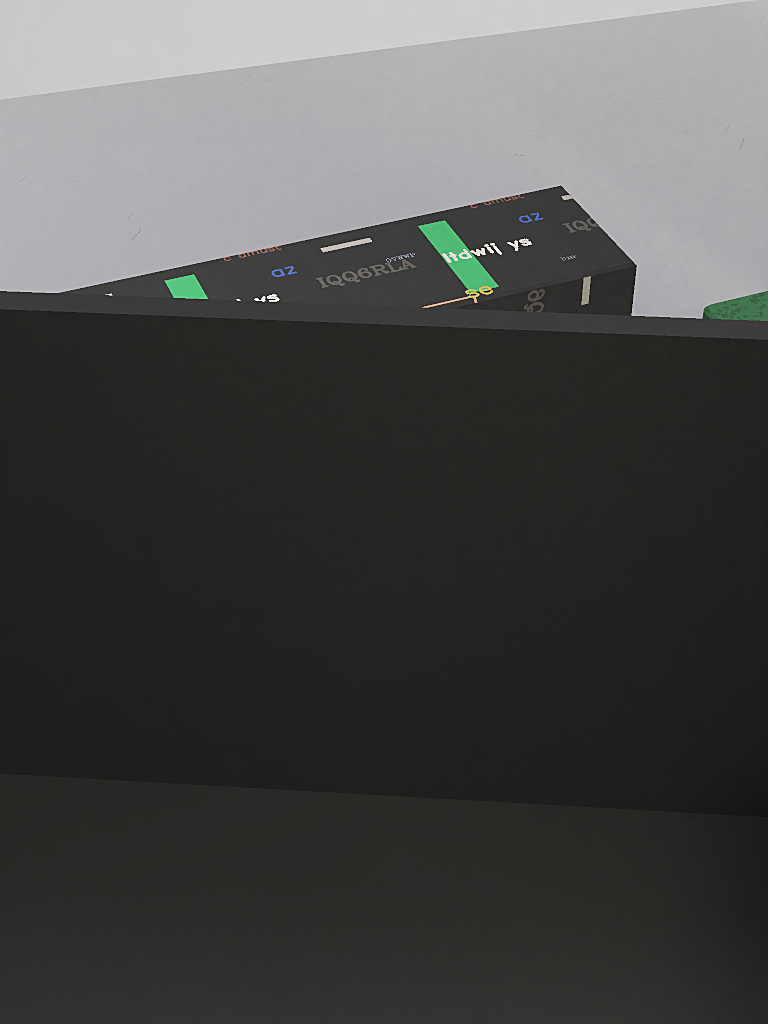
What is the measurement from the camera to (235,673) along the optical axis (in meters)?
0.329

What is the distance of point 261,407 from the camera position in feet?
0.939

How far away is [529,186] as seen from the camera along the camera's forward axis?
542 millimetres

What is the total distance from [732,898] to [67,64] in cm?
195.3

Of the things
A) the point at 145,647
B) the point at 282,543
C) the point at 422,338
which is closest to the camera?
the point at 422,338

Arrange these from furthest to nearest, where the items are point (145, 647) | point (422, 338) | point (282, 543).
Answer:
point (145, 647) > point (282, 543) > point (422, 338)

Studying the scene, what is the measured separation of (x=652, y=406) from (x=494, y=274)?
0.166 metres

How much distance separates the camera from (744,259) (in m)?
0.509

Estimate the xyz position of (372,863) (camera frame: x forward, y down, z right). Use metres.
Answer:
(0.337, 0.070, -0.002)

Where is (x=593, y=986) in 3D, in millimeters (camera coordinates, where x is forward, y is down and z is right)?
(315, 88, 39)

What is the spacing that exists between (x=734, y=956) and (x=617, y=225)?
267 mm

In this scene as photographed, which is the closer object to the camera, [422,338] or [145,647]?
[422,338]

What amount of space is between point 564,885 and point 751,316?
174 mm

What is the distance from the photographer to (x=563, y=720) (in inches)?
13.02

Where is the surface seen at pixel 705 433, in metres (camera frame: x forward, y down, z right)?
(0.283, -0.013, 0.054)

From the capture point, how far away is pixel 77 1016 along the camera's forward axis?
0.311 metres

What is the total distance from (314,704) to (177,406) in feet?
0.247

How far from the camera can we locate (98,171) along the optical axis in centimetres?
55.1

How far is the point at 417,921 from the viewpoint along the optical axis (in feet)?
1.070

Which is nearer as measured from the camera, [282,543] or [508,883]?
[282,543]

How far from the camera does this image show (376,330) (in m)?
0.274

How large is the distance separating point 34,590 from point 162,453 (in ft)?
0.145
